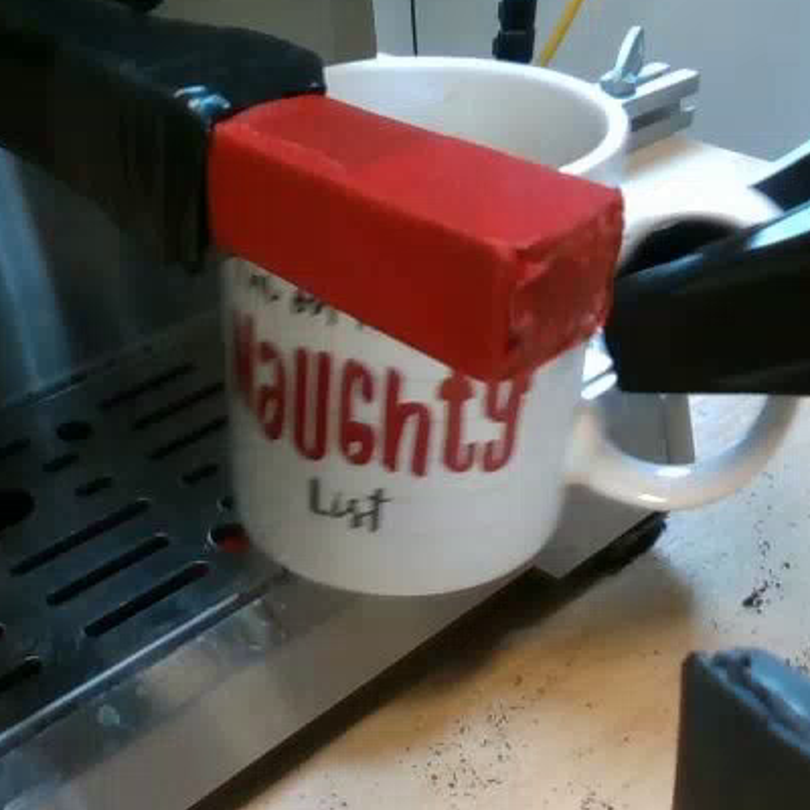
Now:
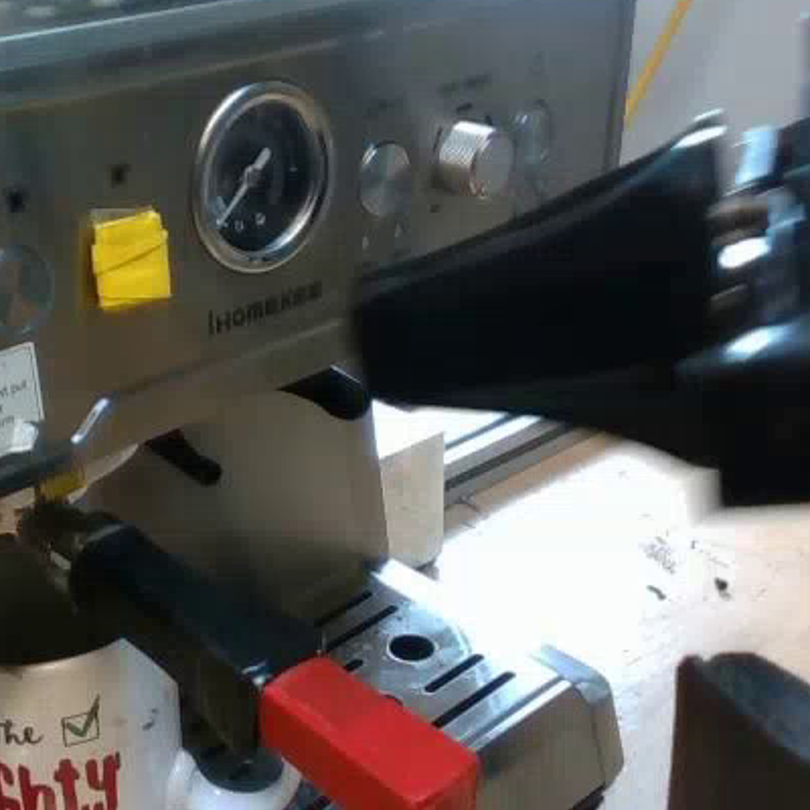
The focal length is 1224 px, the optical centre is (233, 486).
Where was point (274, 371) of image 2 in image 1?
out of view
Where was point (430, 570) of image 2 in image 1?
hidden
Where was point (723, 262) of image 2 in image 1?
out of view
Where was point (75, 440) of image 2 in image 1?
out of view
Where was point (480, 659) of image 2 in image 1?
hidden
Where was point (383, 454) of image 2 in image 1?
hidden
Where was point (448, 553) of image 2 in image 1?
hidden
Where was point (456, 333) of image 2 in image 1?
out of view
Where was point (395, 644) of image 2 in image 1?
hidden
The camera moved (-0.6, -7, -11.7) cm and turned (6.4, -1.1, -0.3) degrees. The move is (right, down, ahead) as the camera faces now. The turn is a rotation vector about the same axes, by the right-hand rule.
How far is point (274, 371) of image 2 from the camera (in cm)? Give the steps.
Match in image 1: out of view, so can't triangulate
Depth: about 33.4 cm
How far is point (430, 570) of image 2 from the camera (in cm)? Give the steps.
Match in image 1: hidden, so can't triangulate
Depth: about 65.8 cm
